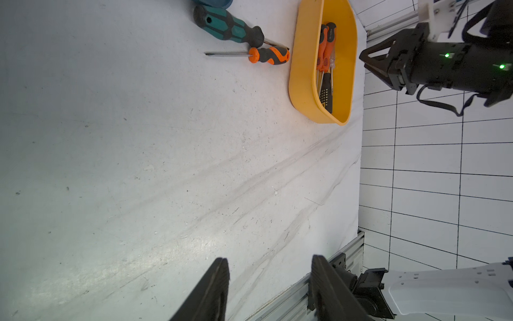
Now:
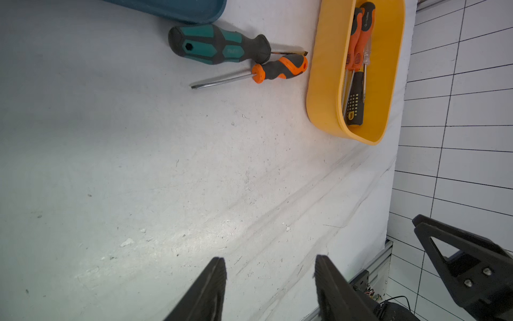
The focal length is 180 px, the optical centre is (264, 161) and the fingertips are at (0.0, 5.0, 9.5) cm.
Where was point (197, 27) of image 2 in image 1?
[215, 8]
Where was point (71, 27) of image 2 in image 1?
out of view
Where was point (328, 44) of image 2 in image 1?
[304, 43]
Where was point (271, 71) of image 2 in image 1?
[263, 55]
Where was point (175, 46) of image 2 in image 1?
[198, 19]
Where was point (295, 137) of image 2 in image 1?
[281, 114]
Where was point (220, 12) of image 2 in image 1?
[229, 3]
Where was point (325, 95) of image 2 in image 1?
[303, 78]
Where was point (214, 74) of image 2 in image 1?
[221, 49]
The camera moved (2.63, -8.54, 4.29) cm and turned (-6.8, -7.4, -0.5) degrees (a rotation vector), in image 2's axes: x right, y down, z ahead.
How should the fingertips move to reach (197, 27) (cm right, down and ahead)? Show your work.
Same point in image 1: (215, 8)
Lens distortion: small, but non-square pixels can throw off triangulation
Depth ≈ 14.9 cm
Right of the camera ≈ -5.6 cm
Down from the camera ≈ -10.4 cm
Offset = (right, down, depth) - fingertips = (-5.6, -10.4, 14.9) - (0.0, 5.0, 9.5) = (-5.6, -15.4, 5.4) cm
Would the fingertips close on that exact spot? no
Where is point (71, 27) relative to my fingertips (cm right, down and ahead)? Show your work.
Same point in image 1: out of view, so can't triangulate
Depth ≈ 12.3 cm
Right of the camera ≈ -13.3 cm
Down from the camera ≈ -8.5 cm
Offset = (right, down, depth) - fingertips = (-13.3, -8.5, 12.3) - (0.0, 5.0, 9.5) = (-13.3, -13.5, 2.8) cm
Would the fingertips close on that exact spot? no
